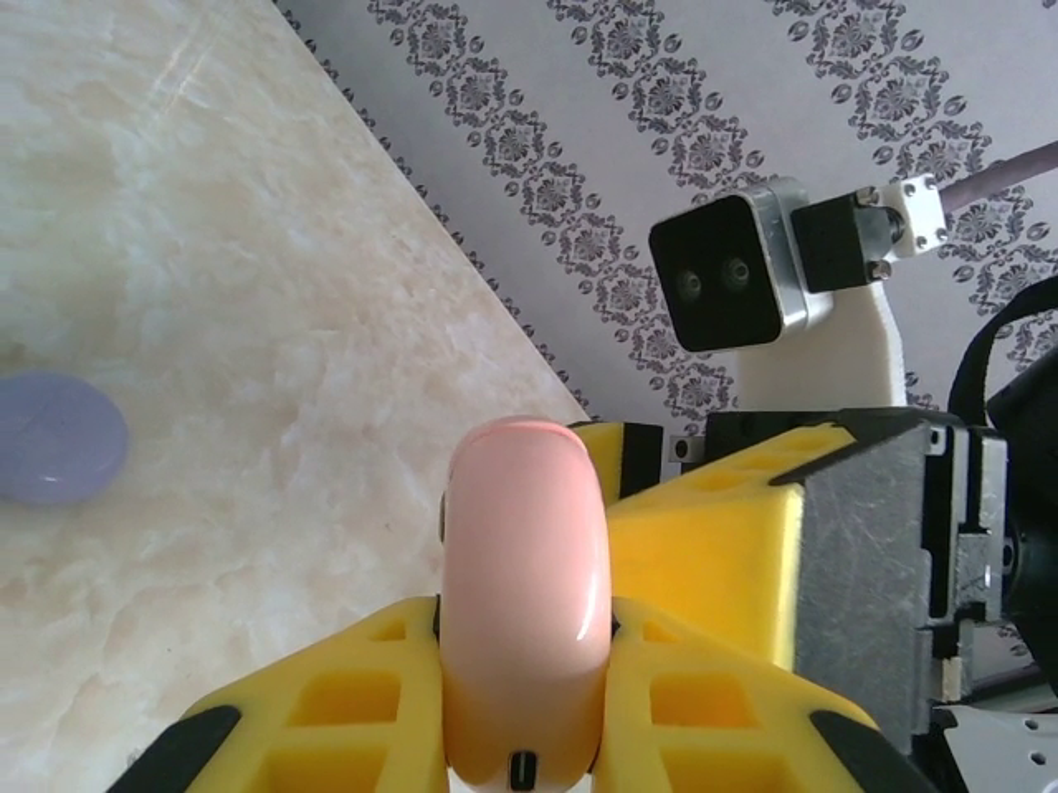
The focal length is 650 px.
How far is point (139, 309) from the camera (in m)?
0.297
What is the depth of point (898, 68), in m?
0.496
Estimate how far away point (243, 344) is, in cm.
33.3
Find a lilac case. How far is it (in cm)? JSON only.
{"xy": [58, 436], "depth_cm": 22.1}
